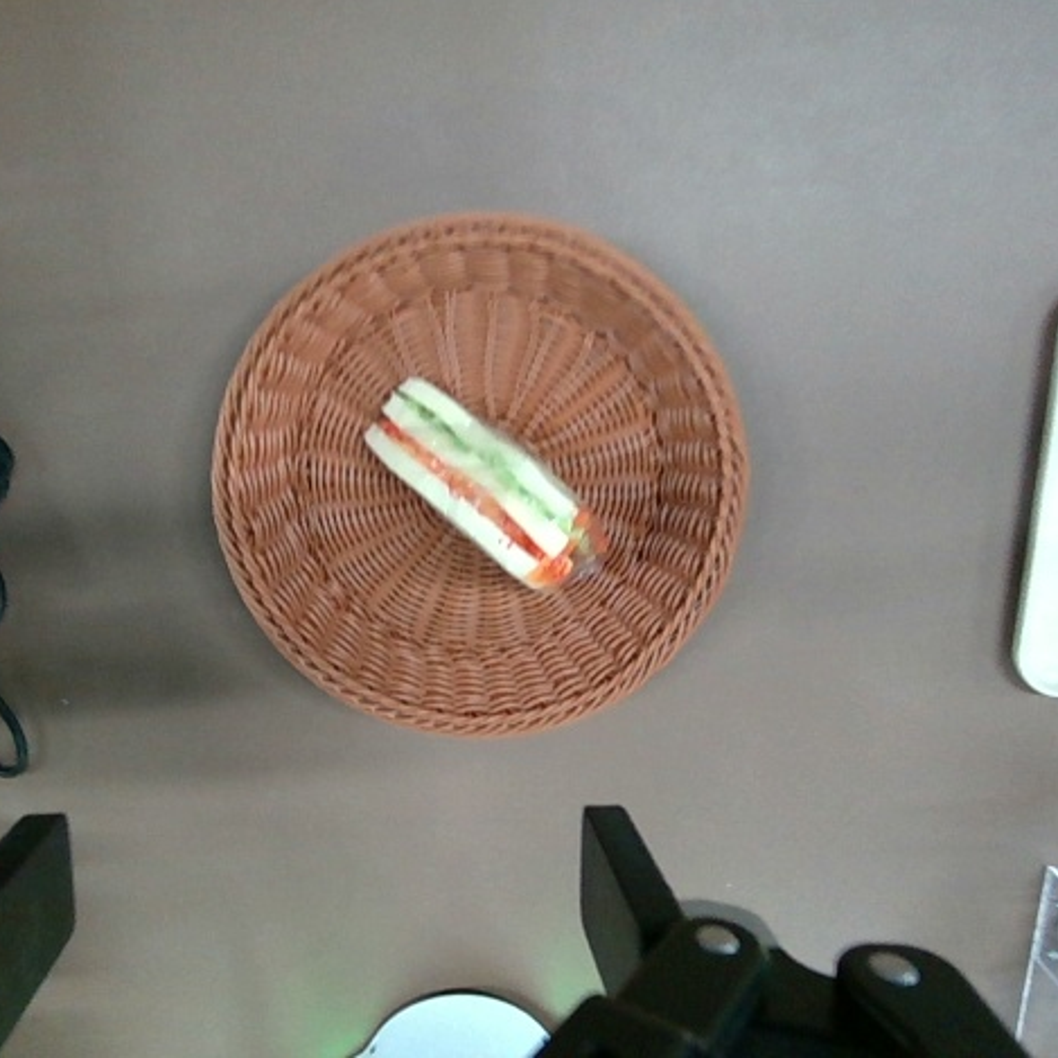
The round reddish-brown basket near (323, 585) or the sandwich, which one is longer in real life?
the round reddish-brown basket
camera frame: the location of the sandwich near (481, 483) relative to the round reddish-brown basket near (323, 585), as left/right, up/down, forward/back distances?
right by 92 millimetres, up by 57 millimetres and back by 95 millimetres
